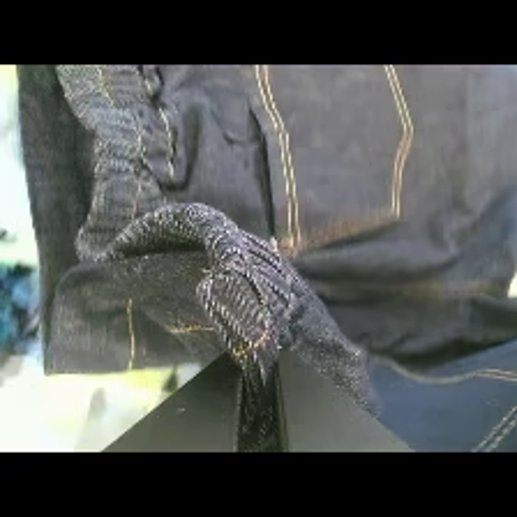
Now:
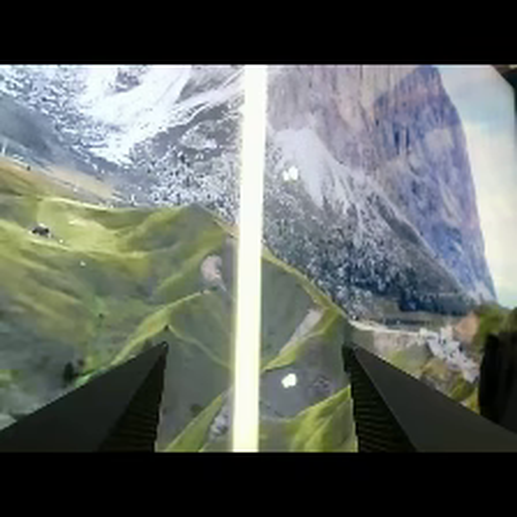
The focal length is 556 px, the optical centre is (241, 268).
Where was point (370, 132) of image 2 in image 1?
out of view
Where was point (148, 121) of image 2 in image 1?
out of view
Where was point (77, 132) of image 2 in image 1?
out of view
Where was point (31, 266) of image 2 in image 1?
out of view
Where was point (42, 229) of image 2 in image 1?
out of view
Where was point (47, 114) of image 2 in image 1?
out of view
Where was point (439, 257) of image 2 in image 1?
out of view
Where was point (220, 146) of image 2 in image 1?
out of view
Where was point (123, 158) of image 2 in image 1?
out of view
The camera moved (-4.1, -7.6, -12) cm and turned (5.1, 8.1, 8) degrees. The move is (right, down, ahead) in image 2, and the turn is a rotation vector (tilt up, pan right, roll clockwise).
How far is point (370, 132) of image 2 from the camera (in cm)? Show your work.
Same point in image 1: out of view, so can't triangulate
Depth ≈ 71.6 cm
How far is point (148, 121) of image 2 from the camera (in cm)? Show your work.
Same point in image 1: out of view, so can't triangulate
Depth ≈ 46.9 cm
